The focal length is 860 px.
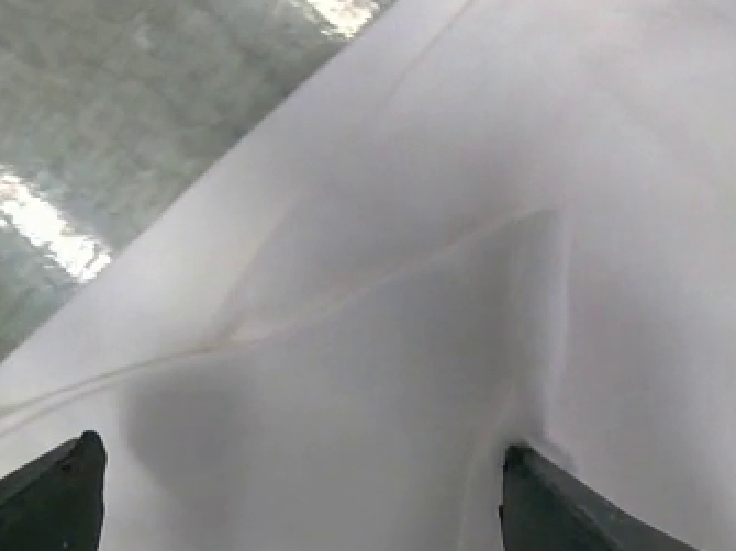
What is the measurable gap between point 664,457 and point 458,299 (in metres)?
0.052

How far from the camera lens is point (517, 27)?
15.2 centimetres

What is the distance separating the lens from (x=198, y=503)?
0.558 feet

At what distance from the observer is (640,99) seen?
6.08 inches

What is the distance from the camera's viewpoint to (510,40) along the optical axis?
6.01 inches

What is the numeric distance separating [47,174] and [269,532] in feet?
0.269

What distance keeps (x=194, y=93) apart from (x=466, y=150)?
0.049 meters

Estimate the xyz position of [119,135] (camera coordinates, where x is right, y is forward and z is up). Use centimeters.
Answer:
(-4.5, 15.6, 2.5)

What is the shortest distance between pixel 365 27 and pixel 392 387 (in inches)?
2.57

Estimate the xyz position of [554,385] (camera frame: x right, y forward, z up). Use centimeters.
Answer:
(3.5, 16.4, -2.1)

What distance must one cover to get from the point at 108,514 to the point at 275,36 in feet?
0.326

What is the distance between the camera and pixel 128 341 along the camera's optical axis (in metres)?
0.164

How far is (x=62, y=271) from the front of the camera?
161 millimetres

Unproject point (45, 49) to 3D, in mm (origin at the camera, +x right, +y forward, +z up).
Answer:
(-57, 154, 40)

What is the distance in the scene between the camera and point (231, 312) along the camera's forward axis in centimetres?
16.2

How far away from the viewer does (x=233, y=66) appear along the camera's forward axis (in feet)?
0.506

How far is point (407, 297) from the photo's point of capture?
161 millimetres

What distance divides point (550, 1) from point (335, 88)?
0.129 feet
